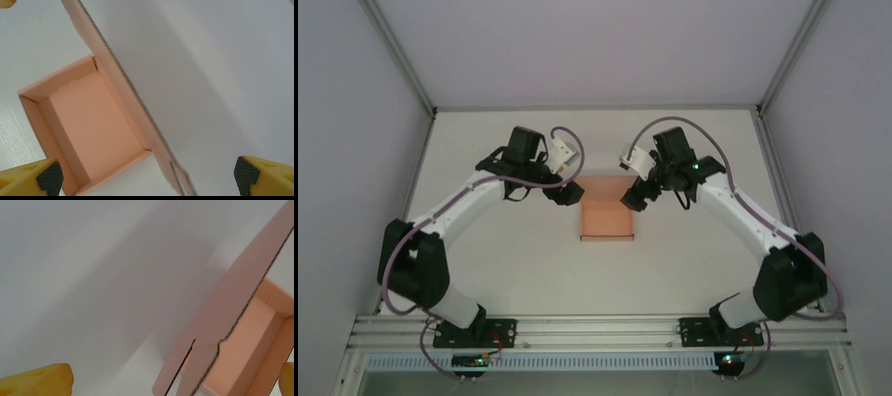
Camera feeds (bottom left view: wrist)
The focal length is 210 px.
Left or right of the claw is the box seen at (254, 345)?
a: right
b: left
a
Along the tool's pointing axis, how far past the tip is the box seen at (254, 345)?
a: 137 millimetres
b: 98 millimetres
a
